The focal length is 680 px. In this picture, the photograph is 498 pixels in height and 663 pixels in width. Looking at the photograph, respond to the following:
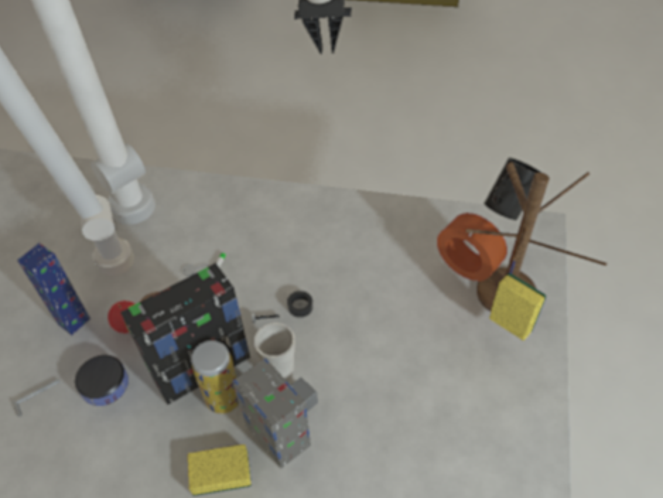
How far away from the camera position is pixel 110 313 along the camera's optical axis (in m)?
1.183

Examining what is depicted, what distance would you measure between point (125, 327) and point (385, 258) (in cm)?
50.2

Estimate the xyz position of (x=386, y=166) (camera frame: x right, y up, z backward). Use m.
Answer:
(0.206, 0.310, -2.569)

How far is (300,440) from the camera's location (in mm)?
1028

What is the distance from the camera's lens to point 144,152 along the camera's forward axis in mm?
2659

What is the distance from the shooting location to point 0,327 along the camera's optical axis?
123.0 centimetres

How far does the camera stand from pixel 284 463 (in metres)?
1.042

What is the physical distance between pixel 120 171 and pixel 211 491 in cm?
62.7

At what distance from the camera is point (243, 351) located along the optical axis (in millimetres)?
1149

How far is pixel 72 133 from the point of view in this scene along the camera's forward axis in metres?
2.742

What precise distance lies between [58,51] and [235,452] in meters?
0.706

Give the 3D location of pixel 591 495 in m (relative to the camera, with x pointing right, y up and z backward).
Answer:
(0.679, -0.645, -1.767)

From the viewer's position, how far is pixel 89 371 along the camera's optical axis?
3.696 ft

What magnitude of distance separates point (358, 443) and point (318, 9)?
0.680 meters

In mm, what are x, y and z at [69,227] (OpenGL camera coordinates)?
(-542, 45, -1385)

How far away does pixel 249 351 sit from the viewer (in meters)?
1.185
